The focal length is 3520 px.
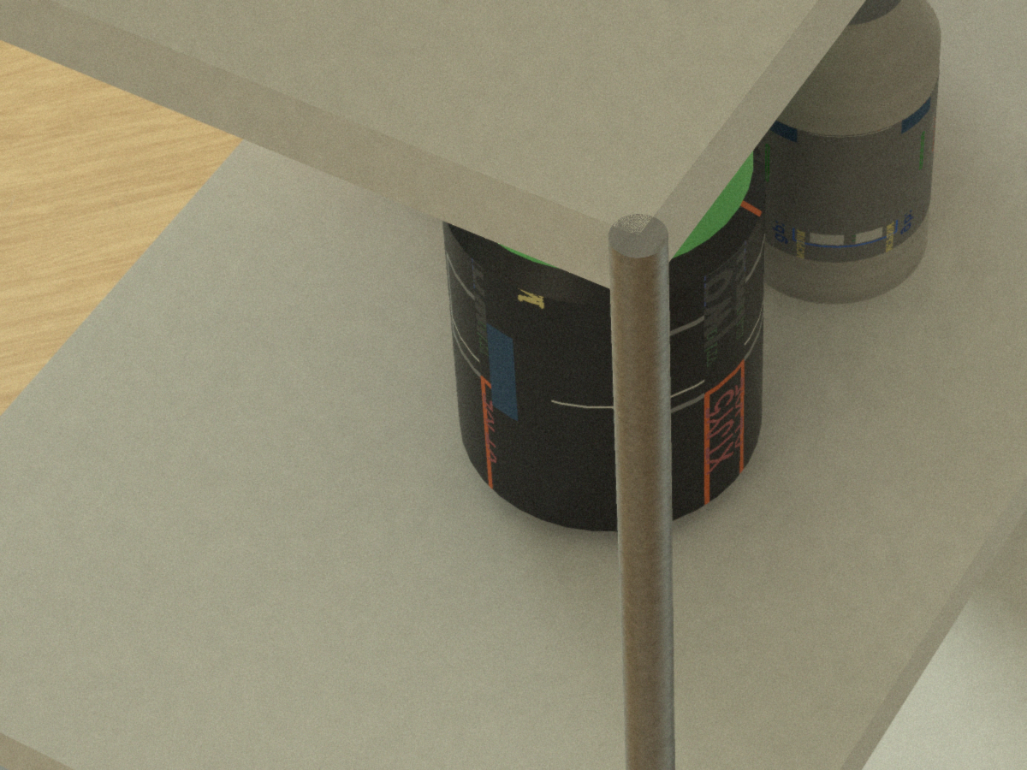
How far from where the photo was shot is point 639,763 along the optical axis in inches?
24.84

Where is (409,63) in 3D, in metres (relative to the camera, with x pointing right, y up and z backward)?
(-0.016, 0.051, -0.558)

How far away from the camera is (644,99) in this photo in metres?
0.550

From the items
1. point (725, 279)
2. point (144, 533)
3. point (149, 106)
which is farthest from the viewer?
point (149, 106)

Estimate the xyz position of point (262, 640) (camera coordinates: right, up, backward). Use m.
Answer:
(-0.056, -0.057, -0.792)

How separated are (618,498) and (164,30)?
10.6cm

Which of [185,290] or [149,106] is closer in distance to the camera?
[185,290]

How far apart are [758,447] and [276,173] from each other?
150mm

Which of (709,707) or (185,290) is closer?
(709,707)

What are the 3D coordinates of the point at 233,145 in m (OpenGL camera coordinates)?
(-0.200, 0.171, -2.511)

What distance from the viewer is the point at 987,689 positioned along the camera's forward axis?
107.4 cm

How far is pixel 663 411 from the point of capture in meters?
0.558

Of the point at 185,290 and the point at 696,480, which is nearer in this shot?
the point at 696,480

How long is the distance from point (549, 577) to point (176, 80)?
258 millimetres

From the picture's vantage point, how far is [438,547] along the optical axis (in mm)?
807

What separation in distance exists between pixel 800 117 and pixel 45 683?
0.214m

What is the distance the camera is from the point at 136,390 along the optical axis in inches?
33.13

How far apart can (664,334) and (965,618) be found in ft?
1.855

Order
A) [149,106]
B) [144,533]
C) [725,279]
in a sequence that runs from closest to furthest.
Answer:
[725,279] → [144,533] → [149,106]

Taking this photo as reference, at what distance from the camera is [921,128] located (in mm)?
817

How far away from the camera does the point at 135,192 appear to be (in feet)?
8.151

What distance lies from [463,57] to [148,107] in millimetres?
2003

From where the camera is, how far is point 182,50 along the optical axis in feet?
1.844
